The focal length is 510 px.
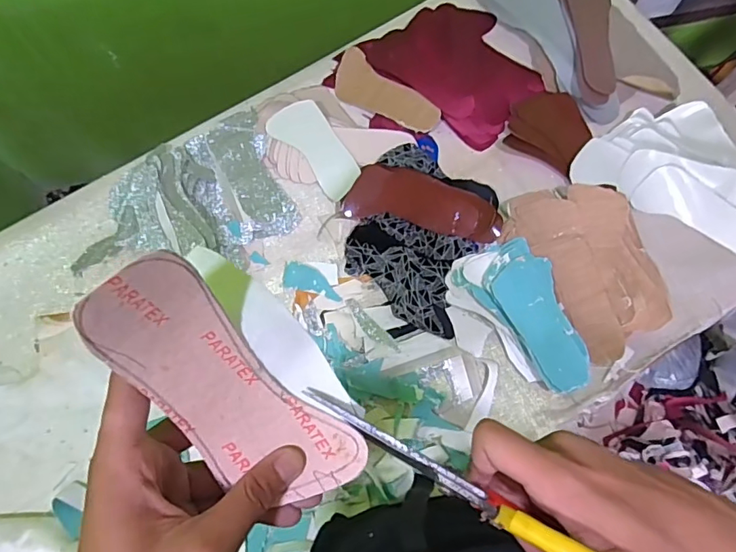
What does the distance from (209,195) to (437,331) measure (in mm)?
348

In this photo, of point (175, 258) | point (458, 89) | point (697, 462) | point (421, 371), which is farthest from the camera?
point (697, 462)

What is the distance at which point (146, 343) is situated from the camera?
218 millimetres

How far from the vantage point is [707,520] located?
9.97 inches

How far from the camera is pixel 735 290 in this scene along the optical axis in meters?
0.66

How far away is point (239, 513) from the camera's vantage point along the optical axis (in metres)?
0.23

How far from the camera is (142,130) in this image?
1.31m

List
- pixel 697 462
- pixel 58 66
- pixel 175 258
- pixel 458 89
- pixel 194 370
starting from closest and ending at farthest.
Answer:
1. pixel 175 258
2. pixel 194 370
3. pixel 458 89
4. pixel 58 66
5. pixel 697 462

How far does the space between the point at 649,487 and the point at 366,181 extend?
0.49 m

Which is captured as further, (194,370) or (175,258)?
(194,370)

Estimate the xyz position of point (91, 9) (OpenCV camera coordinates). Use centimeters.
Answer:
(-52.1, -50.3, 96.7)

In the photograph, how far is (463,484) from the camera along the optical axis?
257 mm

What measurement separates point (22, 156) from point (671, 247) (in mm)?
1469

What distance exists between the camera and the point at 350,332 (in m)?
0.64

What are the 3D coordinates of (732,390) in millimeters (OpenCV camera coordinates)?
(964, 302, 1355)

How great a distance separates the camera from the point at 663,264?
26.51 inches

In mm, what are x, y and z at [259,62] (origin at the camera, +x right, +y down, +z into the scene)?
(-249, -489, 1177)

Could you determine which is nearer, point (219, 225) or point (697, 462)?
point (219, 225)

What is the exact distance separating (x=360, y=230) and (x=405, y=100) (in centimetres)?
19.7

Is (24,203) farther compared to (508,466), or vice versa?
(24,203)

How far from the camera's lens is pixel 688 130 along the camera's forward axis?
26.86 inches

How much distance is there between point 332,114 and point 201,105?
66.8cm

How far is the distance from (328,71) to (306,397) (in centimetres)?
60.4
